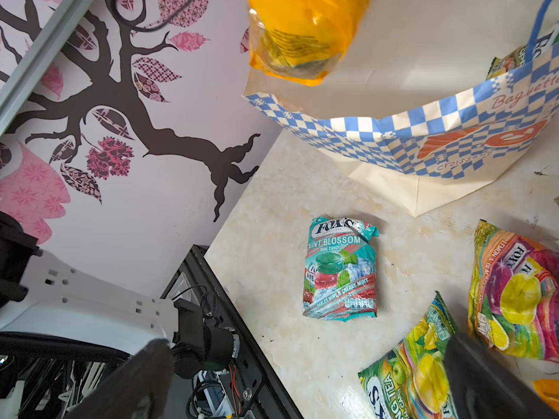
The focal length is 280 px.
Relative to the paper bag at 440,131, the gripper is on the left.
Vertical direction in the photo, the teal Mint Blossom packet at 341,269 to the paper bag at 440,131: up.
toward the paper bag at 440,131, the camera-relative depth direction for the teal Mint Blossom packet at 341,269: closer
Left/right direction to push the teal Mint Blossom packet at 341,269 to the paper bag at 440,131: right.
